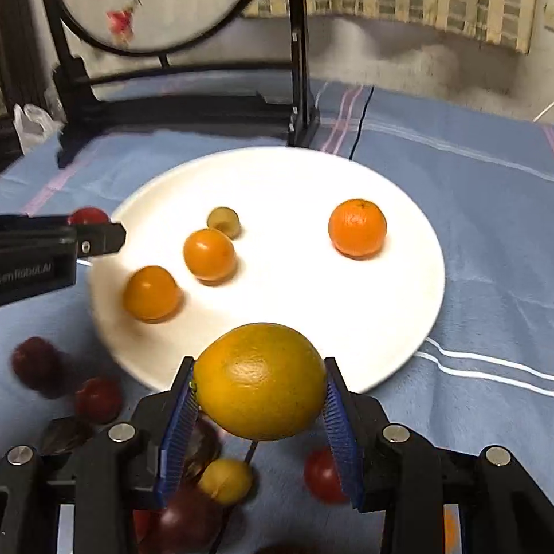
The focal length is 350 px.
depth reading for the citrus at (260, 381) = 9.3 cm.
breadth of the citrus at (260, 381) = 4.0 cm.
